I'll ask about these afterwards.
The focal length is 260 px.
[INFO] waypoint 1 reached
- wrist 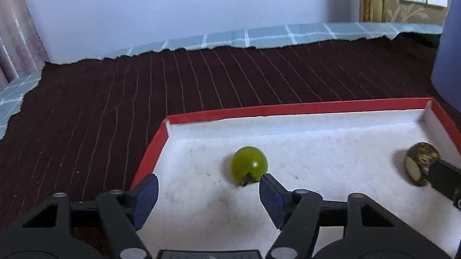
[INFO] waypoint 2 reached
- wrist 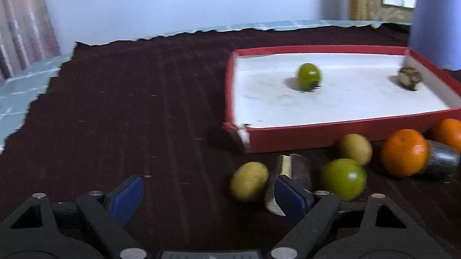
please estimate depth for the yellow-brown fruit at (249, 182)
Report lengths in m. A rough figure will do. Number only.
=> 0.18
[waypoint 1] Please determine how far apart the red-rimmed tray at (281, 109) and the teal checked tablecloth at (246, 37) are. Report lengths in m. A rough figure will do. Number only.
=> 0.30
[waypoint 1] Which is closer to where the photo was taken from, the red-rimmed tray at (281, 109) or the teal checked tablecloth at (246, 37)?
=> red-rimmed tray
